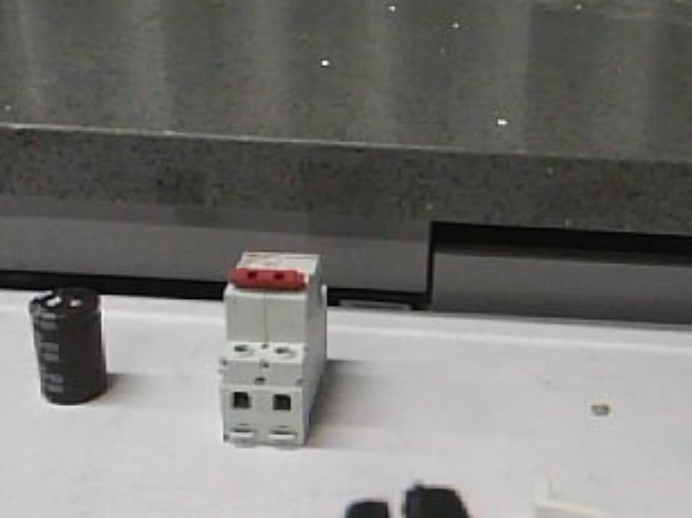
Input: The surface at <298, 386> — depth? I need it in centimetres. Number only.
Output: 46.6
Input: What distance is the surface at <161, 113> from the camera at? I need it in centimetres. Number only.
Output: 59.5
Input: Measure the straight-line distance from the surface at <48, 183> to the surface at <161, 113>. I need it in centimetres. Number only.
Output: 6.9
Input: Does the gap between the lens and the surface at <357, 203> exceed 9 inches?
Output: yes
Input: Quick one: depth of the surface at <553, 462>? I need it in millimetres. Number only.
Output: 470
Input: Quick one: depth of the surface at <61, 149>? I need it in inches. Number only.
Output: 22.5
